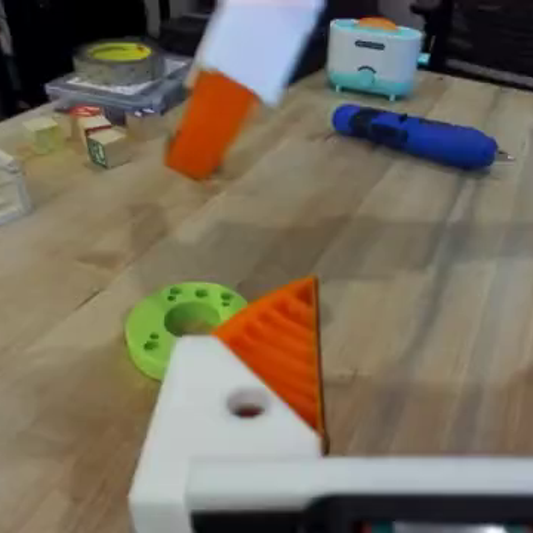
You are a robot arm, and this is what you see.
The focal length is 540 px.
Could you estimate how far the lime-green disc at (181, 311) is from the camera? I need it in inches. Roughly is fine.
15in
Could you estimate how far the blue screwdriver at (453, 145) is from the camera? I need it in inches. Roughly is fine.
25in
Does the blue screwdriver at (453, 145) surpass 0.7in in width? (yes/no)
yes
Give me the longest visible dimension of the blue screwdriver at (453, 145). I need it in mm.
227mm
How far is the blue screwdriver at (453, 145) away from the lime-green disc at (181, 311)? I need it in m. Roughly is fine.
0.39m
